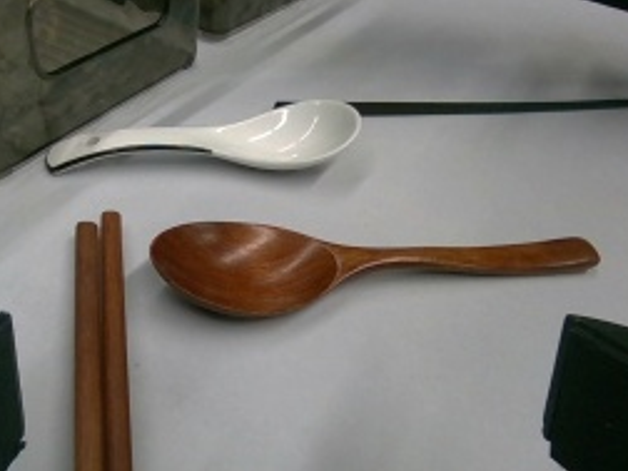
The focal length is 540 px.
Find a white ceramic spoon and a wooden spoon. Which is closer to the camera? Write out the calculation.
White ceramic spoon: at (242, 135), depth ≈ 24.0 cm
Wooden spoon: at (255, 265), depth ≈ 18.5 cm
Comparison: 18.5 < 24.0
Closer to the camera: wooden spoon
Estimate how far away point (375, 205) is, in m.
0.238
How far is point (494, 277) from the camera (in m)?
0.218
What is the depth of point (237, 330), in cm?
18.4
